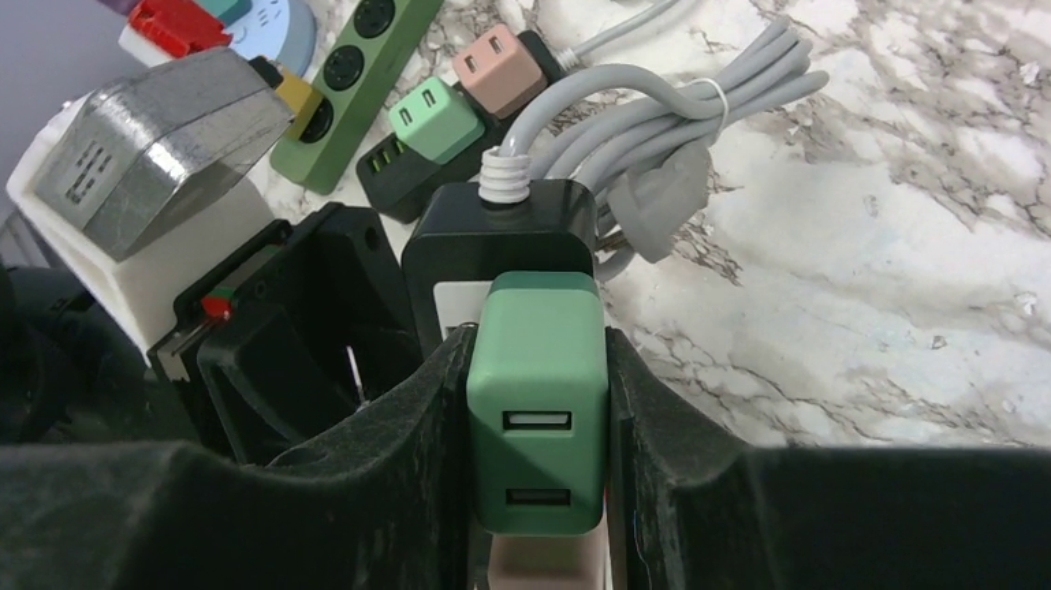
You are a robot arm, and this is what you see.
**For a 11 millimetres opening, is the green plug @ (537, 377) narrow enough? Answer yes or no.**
No

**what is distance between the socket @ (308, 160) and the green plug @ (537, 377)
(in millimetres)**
Straight line: 389 millimetres.

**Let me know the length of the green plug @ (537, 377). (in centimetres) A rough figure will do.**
close to 6 centimetres

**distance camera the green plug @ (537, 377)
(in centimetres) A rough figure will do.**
Depth: 11 centimetres.

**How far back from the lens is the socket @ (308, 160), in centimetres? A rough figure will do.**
The camera is 44 centimetres from the socket @ (308, 160).

